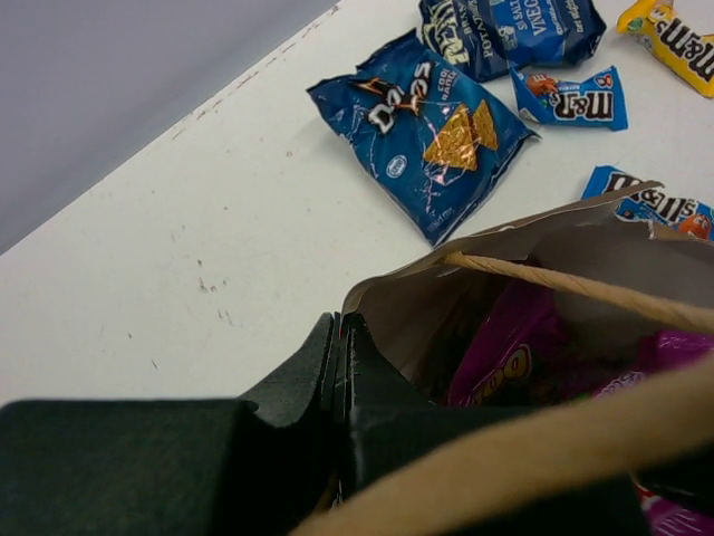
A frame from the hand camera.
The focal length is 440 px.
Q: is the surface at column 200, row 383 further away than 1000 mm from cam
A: No.
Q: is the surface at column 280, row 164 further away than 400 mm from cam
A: Yes.
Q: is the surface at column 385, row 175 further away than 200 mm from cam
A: Yes.
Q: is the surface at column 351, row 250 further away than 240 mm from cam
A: Yes.
